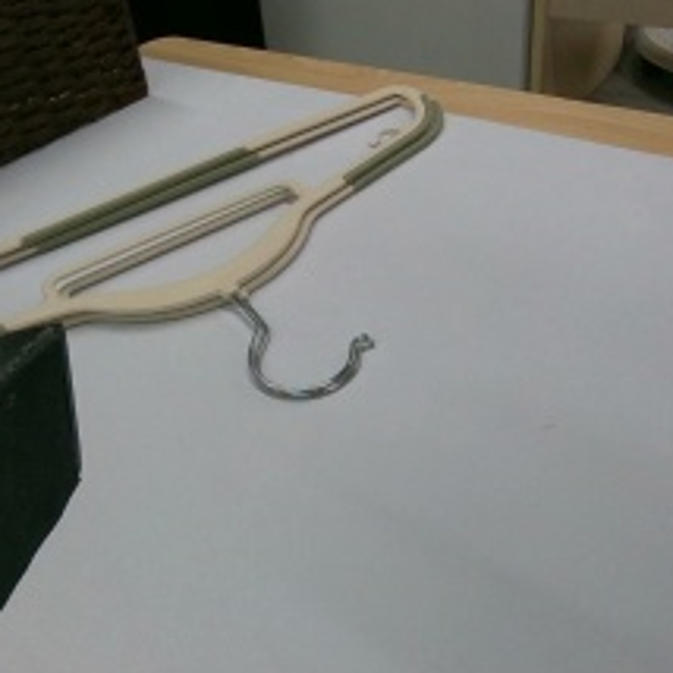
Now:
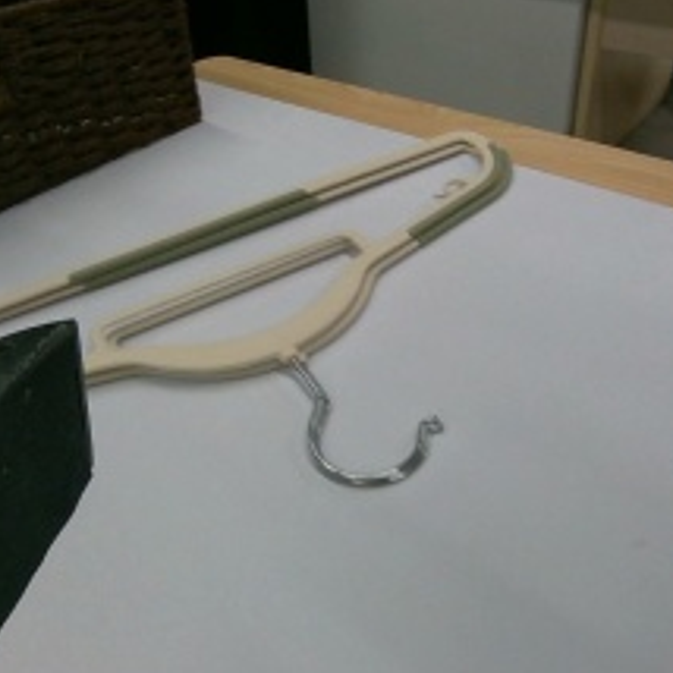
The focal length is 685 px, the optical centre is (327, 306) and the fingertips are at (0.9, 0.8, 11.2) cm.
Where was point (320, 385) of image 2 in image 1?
[260, 316]
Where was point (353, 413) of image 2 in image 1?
[291, 338]
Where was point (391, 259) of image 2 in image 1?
[328, 203]
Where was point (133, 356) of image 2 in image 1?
[83, 303]
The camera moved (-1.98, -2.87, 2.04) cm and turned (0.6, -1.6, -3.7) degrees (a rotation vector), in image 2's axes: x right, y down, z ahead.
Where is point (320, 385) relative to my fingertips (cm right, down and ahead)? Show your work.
Match in image 1: (260, 316)
Lens distortion: small
Corrected for the turn = (260, 316) rotated by (-0.6, 1.6, 3.7) degrees = (279, 319)
Shift in y = 319 − 385 = -66 px
Pixels from centre = 319 − 306 = 13 px
Depth = (focal length × move down − pixels from centre × move ahead) ÷ shift = (685 × (-2.87) − 13 × 2.04) ÷ (-66) = (-1965.95 − 26.52) ÷ (-66) = -1992.47 ÷ (-66) = 30.2 cm
Right of the camera = (x − centre x) × depth ÷ focal length = (320 − 327) × 30.2 ÷ 685 = -0.3 cm
Down from the camera = (y − centre y) × depth ÷ focal length = (385 − 306) × 30.2 ÷ 685 = 3.5 cm
Offset = (right, down, depth) − fingertips = (-0.3, 3.5, 30.2) − (0.9, 0.8, 11.2) = (-1.2, 2.7, 19.0) cm
Would closing now pinch that exact spot? no
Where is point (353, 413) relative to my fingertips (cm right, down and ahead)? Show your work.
Match in image 1: (291, 338)
Lens distortion: small
Corrected for the turn = (291, 338) rotated by (-0.6, 1.6, 3.7) degrees = (308, 343)
Shift in y = 343 − 413 = -70 px
Pixels from centre = 343 − 306 = 37 px
Depth = (focal length × move down − pixels from centre × move ahead) ÷ shift = (685 × (-2.87) − 37 × 2.04) ÷ (-70) = (-1965.95 − 75.48) ÷ (-70) = -2041.43 ÷ (-70) = 29.2 cm
Right of the camera = (x − centre x) × depth ÷ focal length = (353 − 327) × 29.2 ÷ 685 = 1.1 cm
Down from the camera = (y − centre y) × depth ÷ focal length = (413 − 306) × 29.2 ÷ 685 = 4.6 cm
Offset = (right, down, depth) − fingertips = (1.1, 4.6, 29.2) − (0.9, 0.8, 11.2) = (0.2, 3.8, 18.0) cm
Would closing now pinch that exact spot? no
